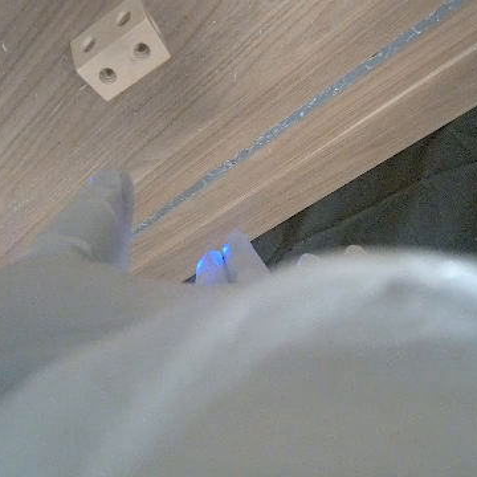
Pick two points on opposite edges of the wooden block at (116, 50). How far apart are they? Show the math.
Real span ≈ 6.1 cm
Edge pixels: (81, 75), (154, 24)
Apparent span = sqrt((154 - 81)^2 + (75 - 24)^2) = 89 px
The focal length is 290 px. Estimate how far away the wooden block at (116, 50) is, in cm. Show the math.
Depth = focal length * real span / apparent span = 290 * 6.1 / 89 = 19.9 cm
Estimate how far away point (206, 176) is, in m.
0.40
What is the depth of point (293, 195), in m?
0.55
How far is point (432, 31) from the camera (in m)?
0.34
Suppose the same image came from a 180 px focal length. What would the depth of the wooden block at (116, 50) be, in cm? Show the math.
Depth = focal length * real span / apparent span = 180 * 6.1 / 89 = 12.3 cm
